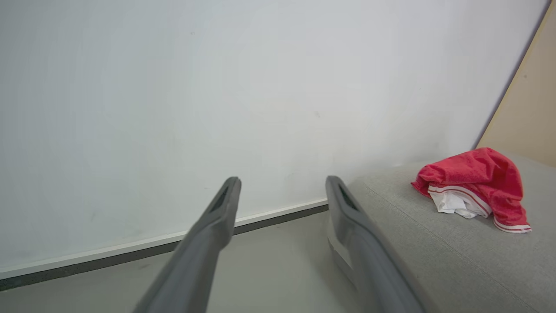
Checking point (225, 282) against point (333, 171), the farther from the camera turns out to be point (333, 171).
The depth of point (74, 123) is 0.39 m.
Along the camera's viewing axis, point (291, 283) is 0.58 m out.
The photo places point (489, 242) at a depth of 0.36 m.
